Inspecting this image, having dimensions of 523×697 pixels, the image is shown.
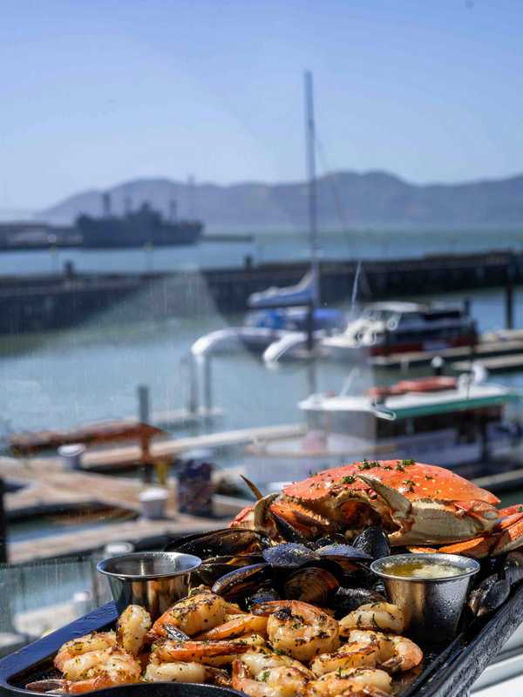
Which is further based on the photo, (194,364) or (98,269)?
(98,269)

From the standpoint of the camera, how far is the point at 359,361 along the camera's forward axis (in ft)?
99.0

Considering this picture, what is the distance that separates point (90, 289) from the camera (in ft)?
154

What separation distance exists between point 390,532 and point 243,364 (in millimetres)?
30973

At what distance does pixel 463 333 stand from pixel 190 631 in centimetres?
3400

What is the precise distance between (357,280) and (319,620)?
7.34 feet

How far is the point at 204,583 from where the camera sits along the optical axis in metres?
2.21

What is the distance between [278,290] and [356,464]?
148 feet

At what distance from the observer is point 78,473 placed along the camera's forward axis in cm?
1842

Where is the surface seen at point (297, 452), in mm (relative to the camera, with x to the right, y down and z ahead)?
(674, 1941, 18562)

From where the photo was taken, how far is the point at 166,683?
1629 mm

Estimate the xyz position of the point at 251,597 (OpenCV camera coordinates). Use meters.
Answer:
(-0.02, 0.53, 2.12)

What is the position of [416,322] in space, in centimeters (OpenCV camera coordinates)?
(523, -87, 3366)

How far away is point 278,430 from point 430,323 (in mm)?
12905

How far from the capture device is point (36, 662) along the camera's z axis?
1866 mm

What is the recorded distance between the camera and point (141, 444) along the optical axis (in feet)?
64.6

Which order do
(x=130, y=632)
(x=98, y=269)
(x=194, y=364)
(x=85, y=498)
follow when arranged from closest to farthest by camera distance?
1. (x=130, y=632)
2. (x=85, y=498)
3. (x=194, y=364)
4. (x=98, y=269)

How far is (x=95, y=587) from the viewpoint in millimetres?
5305

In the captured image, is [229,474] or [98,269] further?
[98,269]

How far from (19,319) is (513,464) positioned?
96.5 ft

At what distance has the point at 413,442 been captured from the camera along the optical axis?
1989 centimetres

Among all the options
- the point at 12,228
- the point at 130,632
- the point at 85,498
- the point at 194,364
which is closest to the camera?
the point at 130,632

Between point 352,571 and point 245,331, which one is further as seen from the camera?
point 245,331
